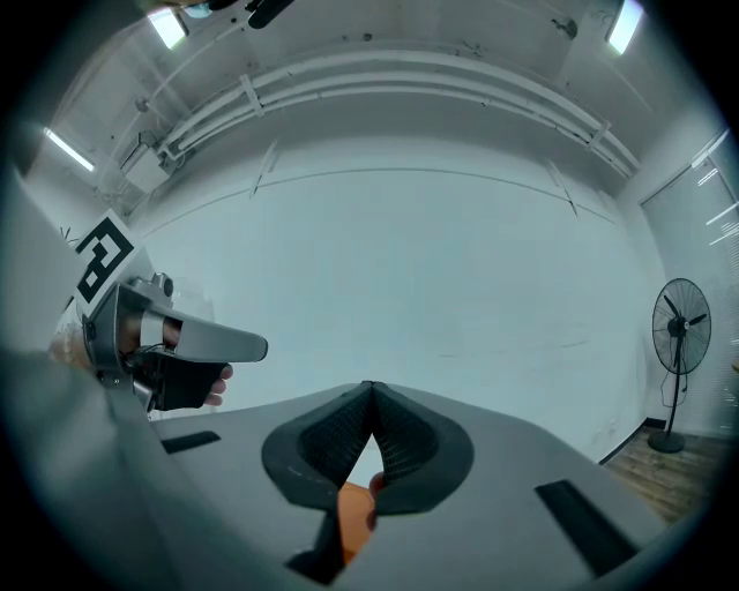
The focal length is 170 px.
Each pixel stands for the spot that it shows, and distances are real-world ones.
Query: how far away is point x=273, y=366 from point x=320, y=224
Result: 75.3 cm or so.
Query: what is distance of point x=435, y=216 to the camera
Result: Point x=435, y=216 sits about 85.0 cm away.
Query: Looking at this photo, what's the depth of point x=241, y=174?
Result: Close to 108.3 cm.
